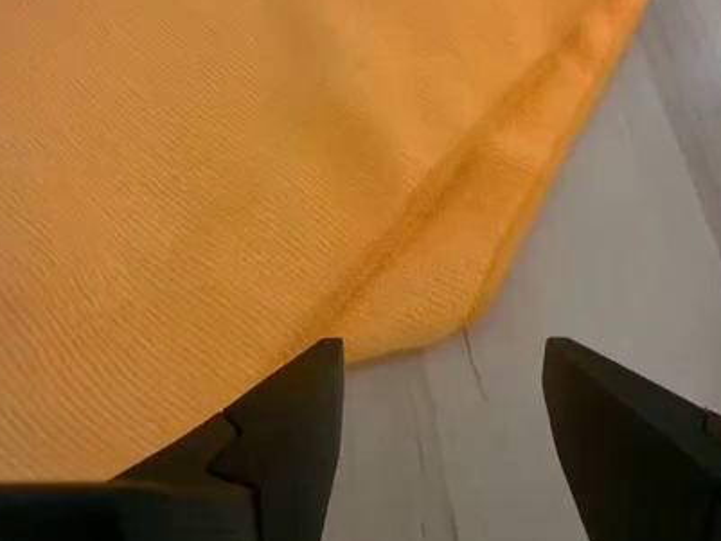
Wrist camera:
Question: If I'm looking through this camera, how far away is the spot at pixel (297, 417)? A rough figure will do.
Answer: I'd estimate 3 inches.

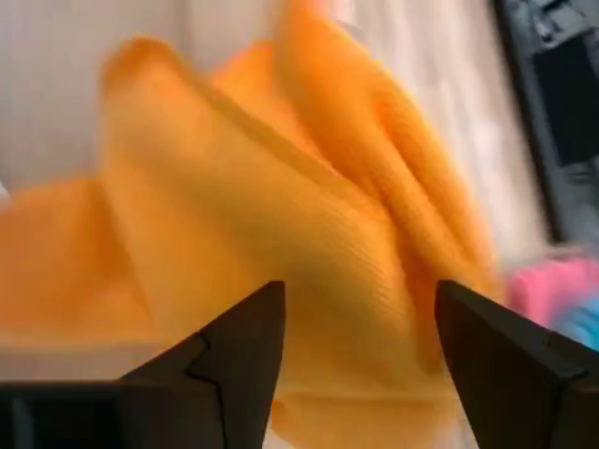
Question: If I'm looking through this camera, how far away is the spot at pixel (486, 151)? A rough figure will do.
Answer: I'd estimate 15 inches.

